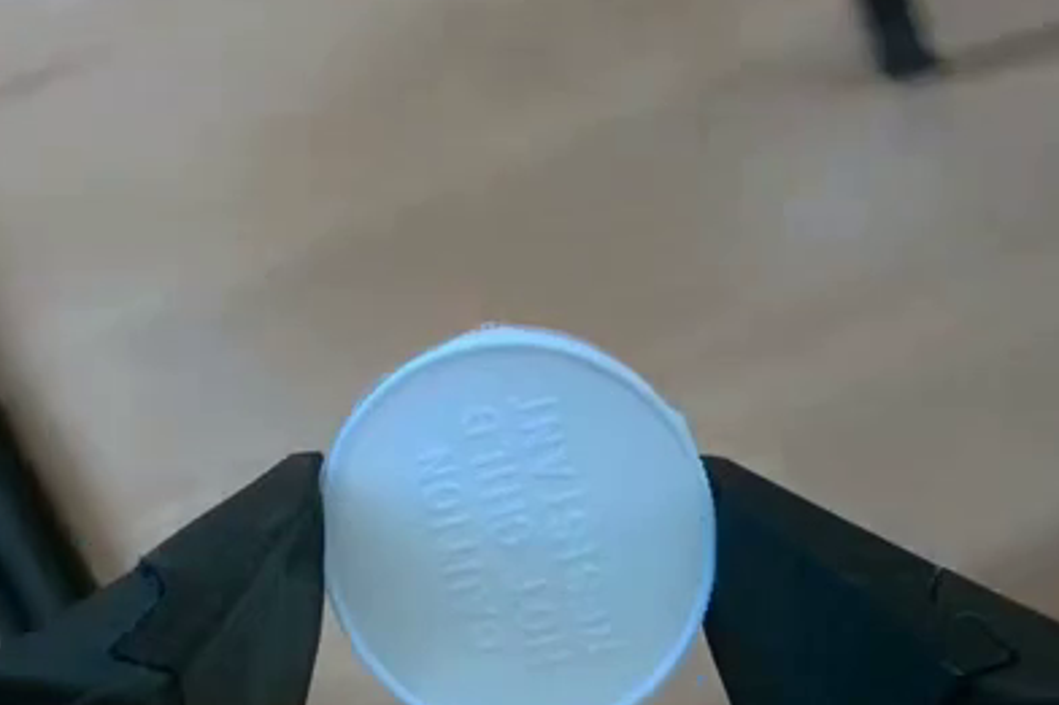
grip width for the white cap: 2 in.
